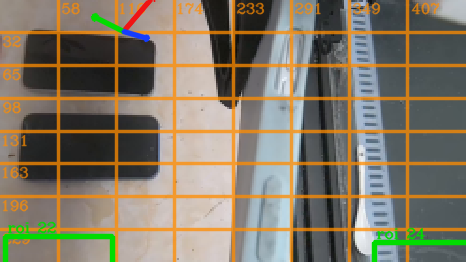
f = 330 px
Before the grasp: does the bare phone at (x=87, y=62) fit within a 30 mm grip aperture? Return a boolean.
false
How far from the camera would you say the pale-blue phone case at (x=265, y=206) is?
70 mm
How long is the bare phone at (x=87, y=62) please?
147 mm
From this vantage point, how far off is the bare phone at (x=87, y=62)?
387 mm
